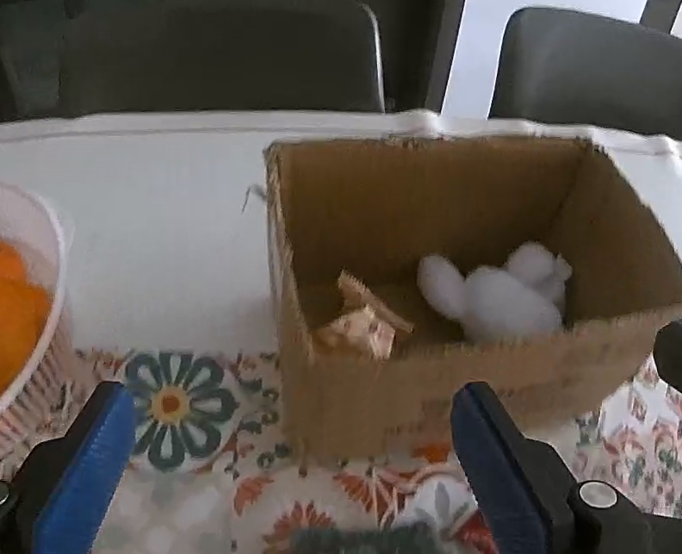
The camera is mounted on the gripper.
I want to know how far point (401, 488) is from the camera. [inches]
13.3 inches

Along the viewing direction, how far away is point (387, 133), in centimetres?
56.6 centimetres

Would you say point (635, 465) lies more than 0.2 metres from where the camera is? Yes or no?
yes

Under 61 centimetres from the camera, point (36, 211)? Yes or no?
yes

